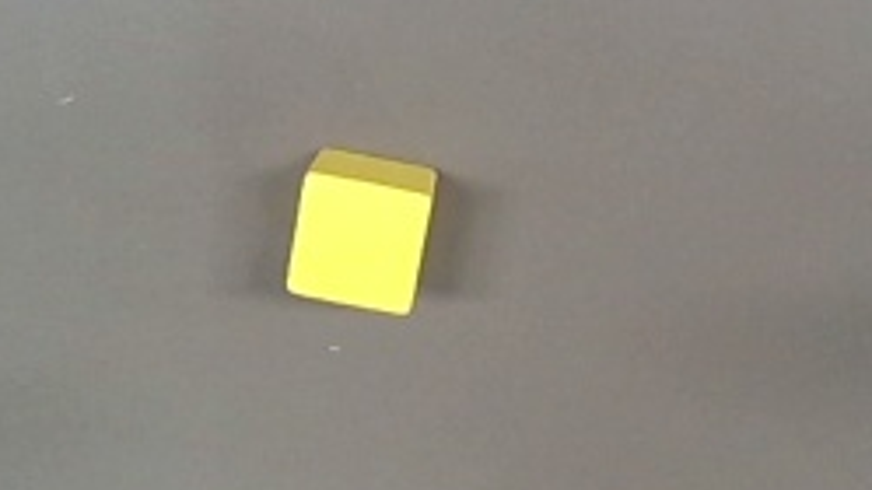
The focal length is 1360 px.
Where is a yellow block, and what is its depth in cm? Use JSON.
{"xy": [365, 208], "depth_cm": 52.2}
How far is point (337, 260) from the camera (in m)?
0.525
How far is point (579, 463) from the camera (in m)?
0.595
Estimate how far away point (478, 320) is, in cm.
58.2
